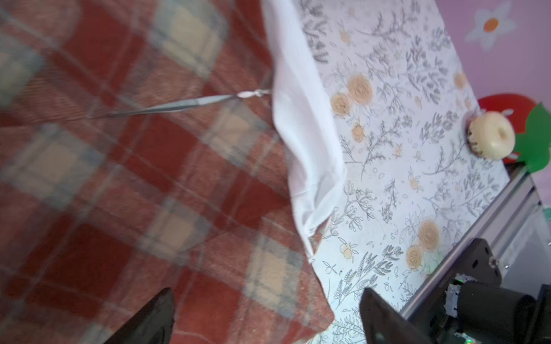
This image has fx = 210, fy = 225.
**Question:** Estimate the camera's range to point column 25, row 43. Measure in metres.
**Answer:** 0.132 m

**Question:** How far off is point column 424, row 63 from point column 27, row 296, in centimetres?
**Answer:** 49.7 cm

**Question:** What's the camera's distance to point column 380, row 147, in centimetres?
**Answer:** 27.1 cm

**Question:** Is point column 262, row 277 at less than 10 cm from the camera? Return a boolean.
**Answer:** false

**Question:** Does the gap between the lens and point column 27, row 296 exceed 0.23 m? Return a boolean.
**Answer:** false

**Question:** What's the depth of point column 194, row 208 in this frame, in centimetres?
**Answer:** 16.2 cm

